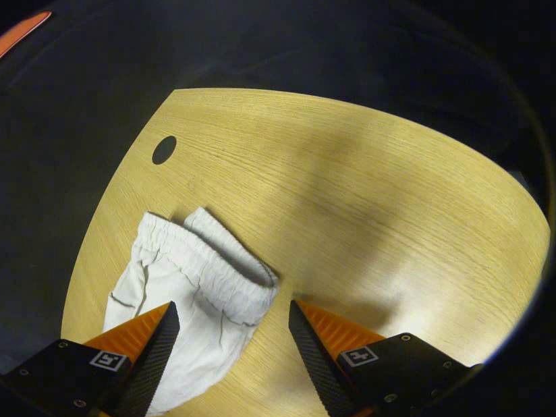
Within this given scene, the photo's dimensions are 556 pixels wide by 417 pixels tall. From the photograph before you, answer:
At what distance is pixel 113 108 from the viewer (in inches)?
11.05

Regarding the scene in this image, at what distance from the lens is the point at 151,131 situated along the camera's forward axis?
1.116 feet

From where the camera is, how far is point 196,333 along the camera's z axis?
16.1 cm

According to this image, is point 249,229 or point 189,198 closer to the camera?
point 249,229

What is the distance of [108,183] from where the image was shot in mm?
346

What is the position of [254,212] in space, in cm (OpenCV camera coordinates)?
(-2.2, 0.5, 20.1)

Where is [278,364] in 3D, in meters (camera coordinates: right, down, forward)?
(0.010, 0.149, 0.140)

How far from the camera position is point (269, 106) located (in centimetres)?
24.7

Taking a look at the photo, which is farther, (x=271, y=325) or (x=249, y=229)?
(x=249, y=229)

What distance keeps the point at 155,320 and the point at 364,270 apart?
0.148m

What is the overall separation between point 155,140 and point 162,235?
0.225 m

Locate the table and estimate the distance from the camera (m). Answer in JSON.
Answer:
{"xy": [368, 202], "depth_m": 0.167}

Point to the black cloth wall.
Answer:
[31,169]

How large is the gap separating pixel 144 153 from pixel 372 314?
16.28 inches

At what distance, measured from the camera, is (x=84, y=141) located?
0.261 meters

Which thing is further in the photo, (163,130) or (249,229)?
(163,130)

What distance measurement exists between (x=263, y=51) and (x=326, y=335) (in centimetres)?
56.3

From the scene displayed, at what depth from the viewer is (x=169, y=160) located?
0.282 meters

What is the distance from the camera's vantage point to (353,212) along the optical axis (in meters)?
0.169
